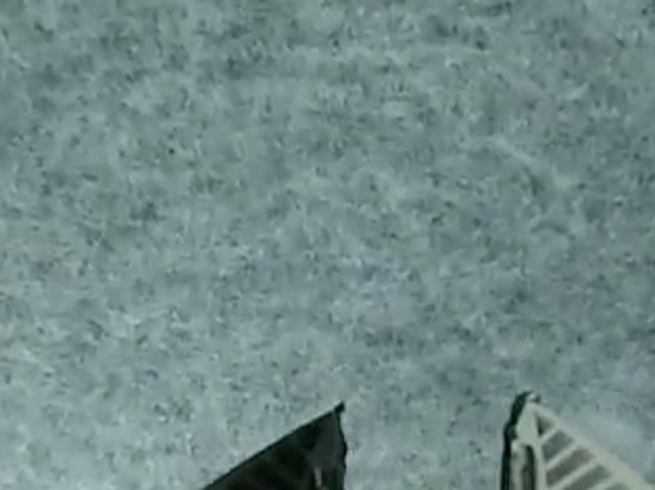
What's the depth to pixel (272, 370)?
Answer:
6.3 inches
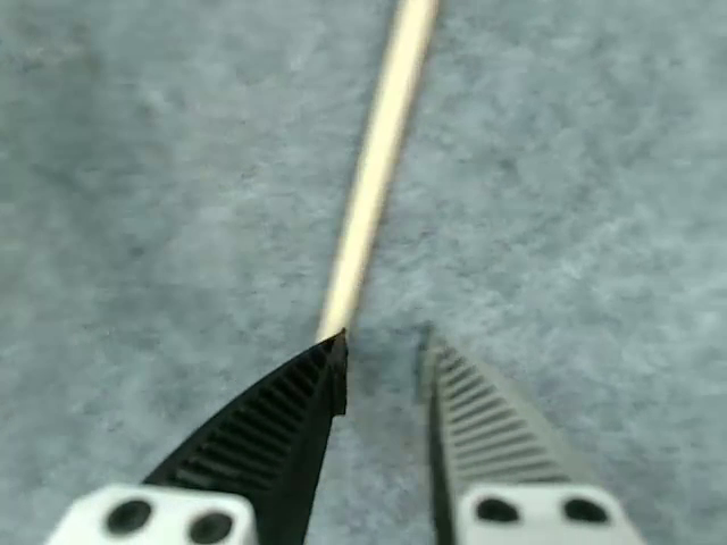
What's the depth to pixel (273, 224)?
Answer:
4.3 inches
